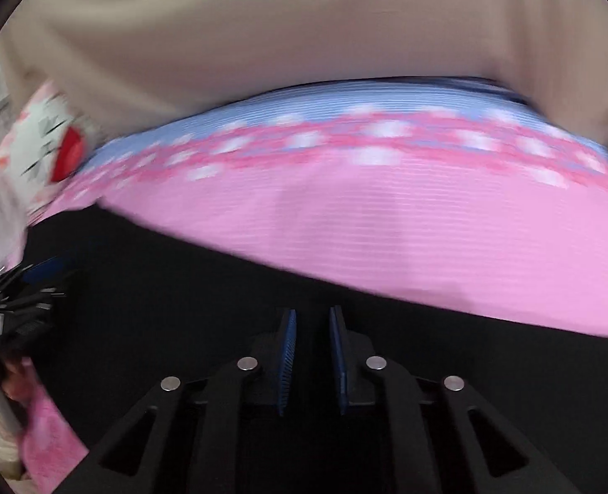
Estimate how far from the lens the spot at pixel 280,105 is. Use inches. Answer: Approx. 13.4 in
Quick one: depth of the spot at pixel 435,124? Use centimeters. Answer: Approx. 24.6 cm
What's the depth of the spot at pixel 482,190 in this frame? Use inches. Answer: Approx. 7.1 in
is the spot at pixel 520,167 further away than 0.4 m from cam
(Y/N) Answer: N
